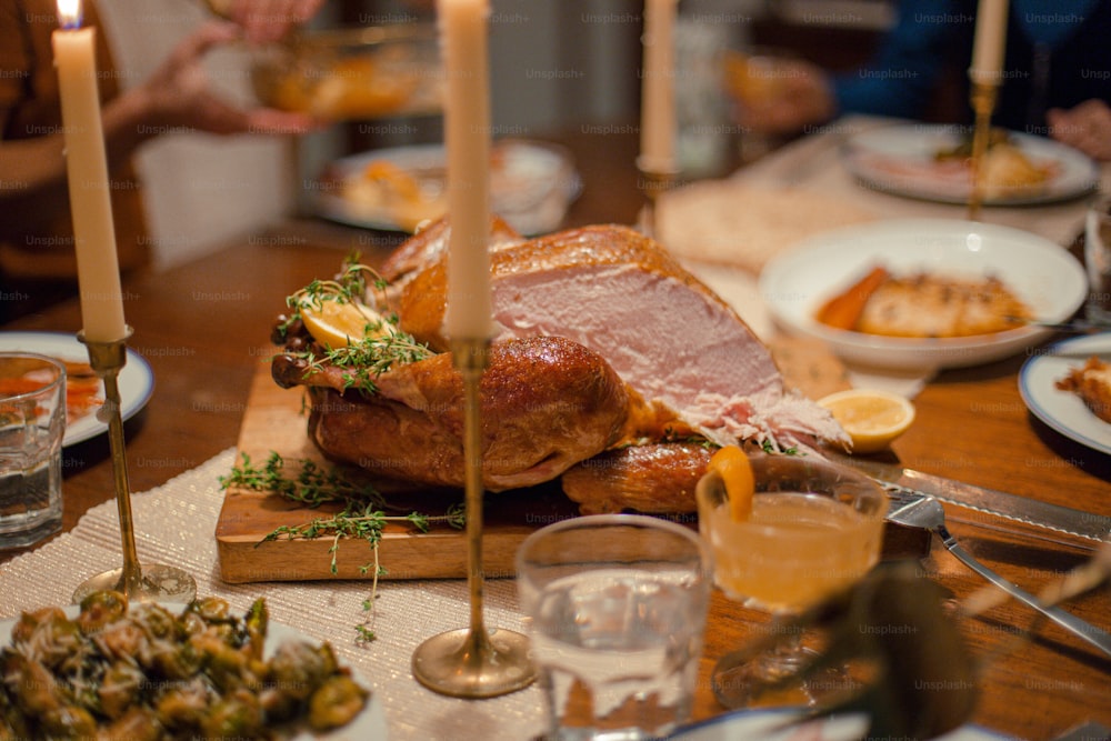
Query: How far off is the white plate at (923, 252) from whoever took this picture?
Result: 137.7 centimetres
Query: how far away is the roasted turkey at (571, 376) from the camera in this shot
Result: 89.1 centimetres
Query: I want the depth gap: how far behind the cocktail glass at (789, 566) is the thyme sprig at (338, 524)?
Result: 15.3 centimetres
Query: how much further back is point (22, 146) compared to point (471, 287)
Result: 69.5 centimetres
Query: Please compute the straight-line distance between the roasted turkey at (571, 376) and the white plate at (923, 252).
Result: 58.3 centimetres
Query: Estimate how far the cocktail glass at (789, 566) lies from the thyme sprig at (338, 524) in the physical scene.
Result: 27.8 centimetres
Query: If I drew a straight line from the brass candlestick holder at (472, 644) to point (471, 287), how long would it be?
Result: 19.2 centimetres
Query: Verify: the brass candlestick holder at (472, 644) has smaller depth from the camera than point (214, 336).
Result: yes
